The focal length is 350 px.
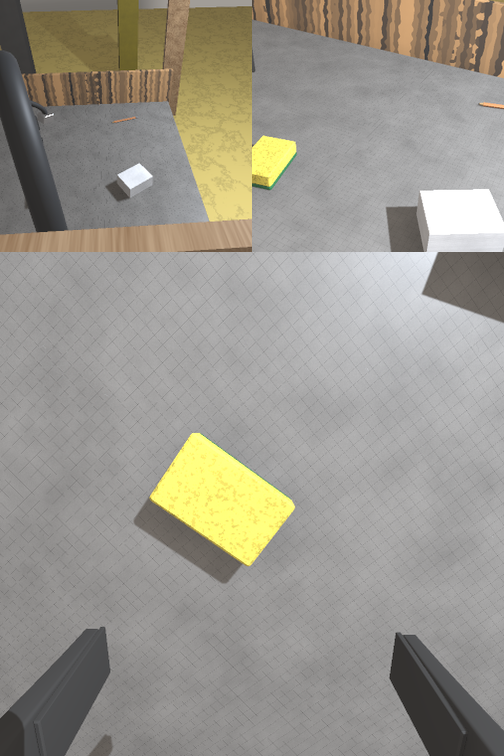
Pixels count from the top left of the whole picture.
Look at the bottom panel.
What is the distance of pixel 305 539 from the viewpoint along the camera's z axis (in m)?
0.291

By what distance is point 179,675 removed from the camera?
31.8 centimetres

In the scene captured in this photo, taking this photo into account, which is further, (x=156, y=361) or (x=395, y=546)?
(x=395, y=546)

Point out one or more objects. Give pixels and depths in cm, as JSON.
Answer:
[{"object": "sponge", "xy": [222, 499], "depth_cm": 25.6}]

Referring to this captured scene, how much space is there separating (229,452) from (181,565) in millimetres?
104

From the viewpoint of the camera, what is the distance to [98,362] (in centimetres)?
26.3

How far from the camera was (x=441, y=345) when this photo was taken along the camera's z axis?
0.261 m

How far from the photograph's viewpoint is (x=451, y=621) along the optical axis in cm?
30.6

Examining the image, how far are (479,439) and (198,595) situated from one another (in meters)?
0.257

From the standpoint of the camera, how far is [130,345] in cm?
26.0

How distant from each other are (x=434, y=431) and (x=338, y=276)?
132 millimetres

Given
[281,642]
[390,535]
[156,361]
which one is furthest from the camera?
[281,642]

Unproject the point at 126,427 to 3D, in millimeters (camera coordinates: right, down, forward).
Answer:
(-98, -59, 272)

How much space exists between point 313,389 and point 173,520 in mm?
150

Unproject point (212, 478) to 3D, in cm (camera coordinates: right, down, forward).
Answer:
(-2.9, -1.9, 25.2)

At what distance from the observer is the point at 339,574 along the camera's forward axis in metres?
0.297

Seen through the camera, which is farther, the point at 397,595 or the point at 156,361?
the point at 397,595

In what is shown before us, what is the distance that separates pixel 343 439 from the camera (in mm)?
274
